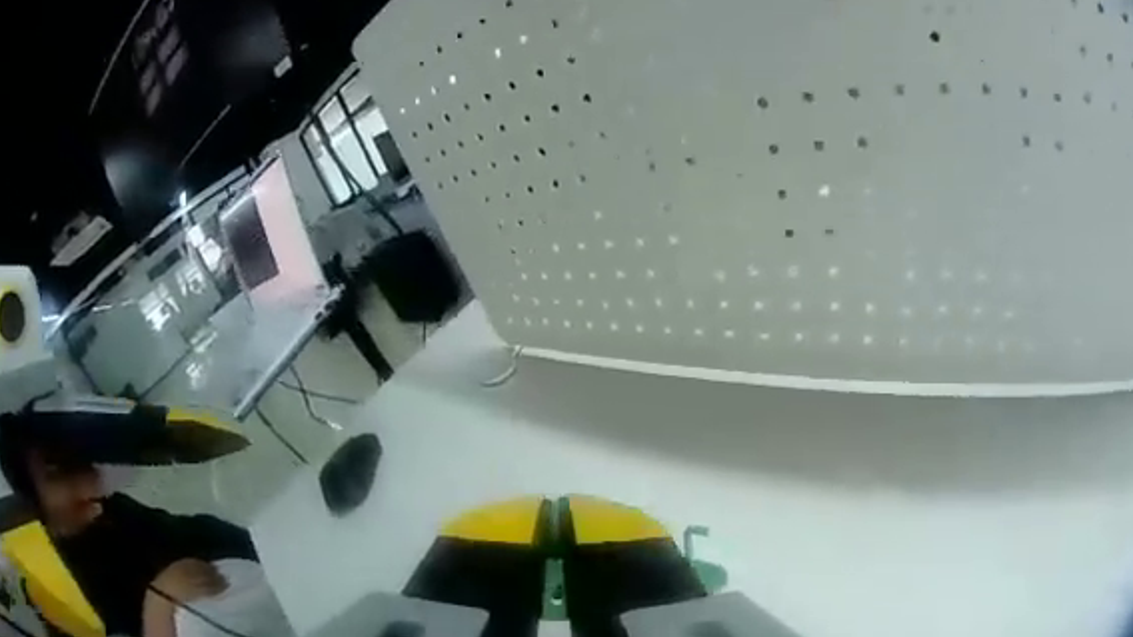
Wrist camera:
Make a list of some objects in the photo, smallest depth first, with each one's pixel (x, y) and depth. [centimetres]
black plastic object: [346, 478]; 36.5 cm
computer monitor: [266, 236]; 61.5 cm
white desk: [246, 346]; 62.4 cm
black plastic object: [414, 276]; 258.0 cm

